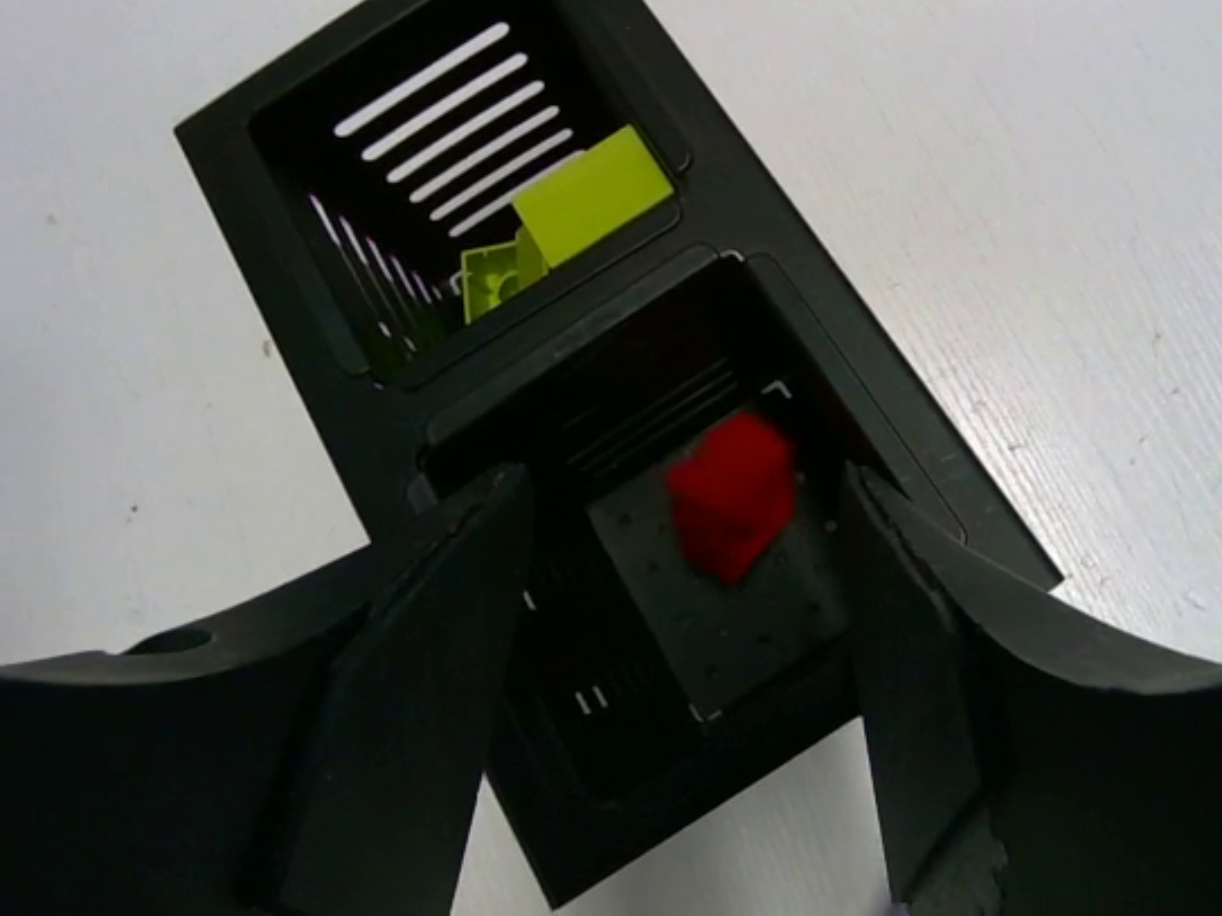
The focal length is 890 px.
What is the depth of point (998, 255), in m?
0.30
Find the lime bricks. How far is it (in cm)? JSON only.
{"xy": [574, 208], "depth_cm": 18.9}
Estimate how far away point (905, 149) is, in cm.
31.6
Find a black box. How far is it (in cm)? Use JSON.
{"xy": [631, 50], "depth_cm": 19.0}
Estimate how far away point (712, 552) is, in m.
0.26
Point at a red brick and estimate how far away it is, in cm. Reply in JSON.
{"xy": [732, 489], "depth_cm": 25.8}
